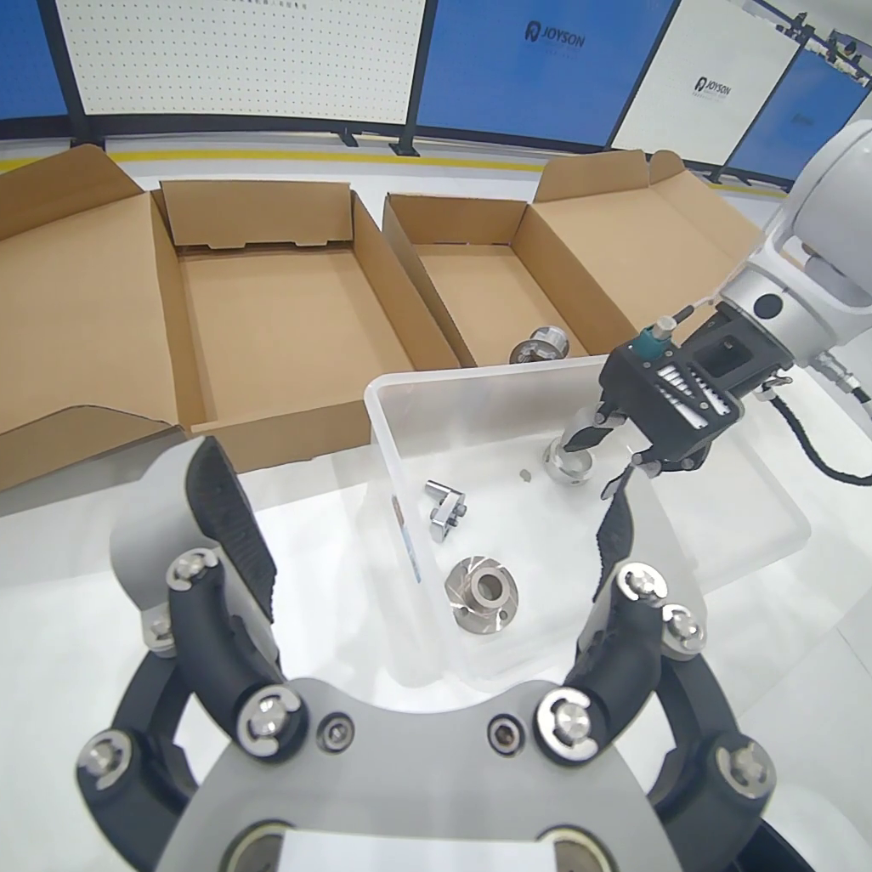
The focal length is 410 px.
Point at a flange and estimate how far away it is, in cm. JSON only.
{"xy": [481, 595], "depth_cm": 30.0}
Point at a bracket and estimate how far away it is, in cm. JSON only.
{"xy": [442, 506], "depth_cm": 33.5}
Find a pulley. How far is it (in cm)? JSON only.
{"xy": [541, 348], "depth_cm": 41.4}
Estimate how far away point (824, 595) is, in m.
0.375
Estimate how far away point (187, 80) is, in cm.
146.4
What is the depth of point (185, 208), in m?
0.417
